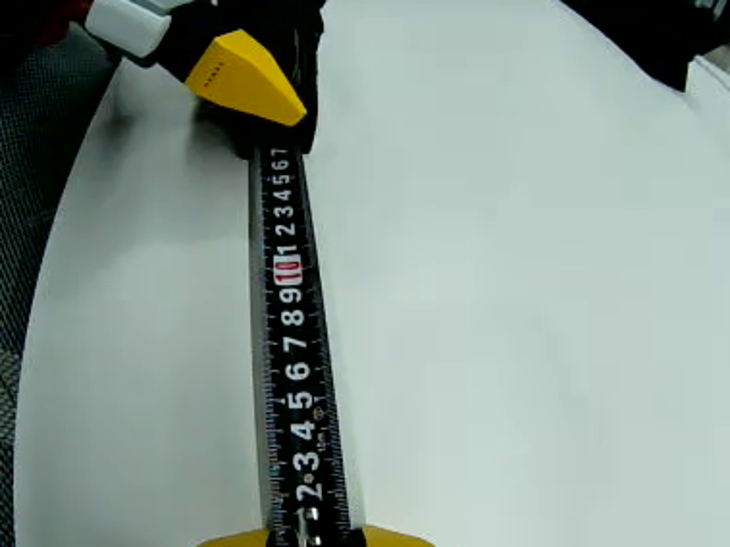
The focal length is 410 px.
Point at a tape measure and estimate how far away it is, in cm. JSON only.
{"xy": [297, 407], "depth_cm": 12.5}
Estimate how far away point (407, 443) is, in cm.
13.4
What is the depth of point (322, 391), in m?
0.129
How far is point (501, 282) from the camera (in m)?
0.156
